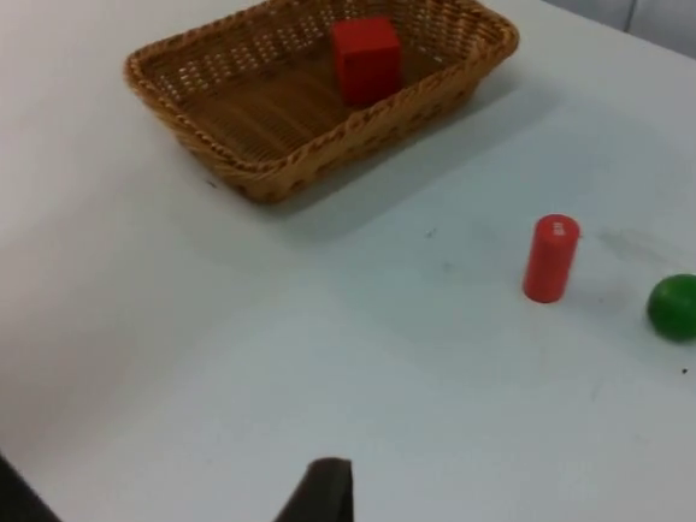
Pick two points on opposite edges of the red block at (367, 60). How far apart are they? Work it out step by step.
Real size ≈ 5.2 cm
Endpoints: (337, 64), (400, 57)
Apparent size = sqrt((400 - 337)^2 + (64 - 57)^2) = 63 px
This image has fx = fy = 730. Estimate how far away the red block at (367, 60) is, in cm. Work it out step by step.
Distance from the camera = focal length * real size / apparent size = 730 * 5.2 / 63 = 60.3 cm
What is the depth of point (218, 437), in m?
0.437
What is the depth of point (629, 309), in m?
0.503
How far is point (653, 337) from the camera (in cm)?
48.7
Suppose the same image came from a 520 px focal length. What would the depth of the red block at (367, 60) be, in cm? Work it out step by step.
Distance from the camera = focal length * real size / apparent size = 520 * 5.2 / 63 = 42.9 cm
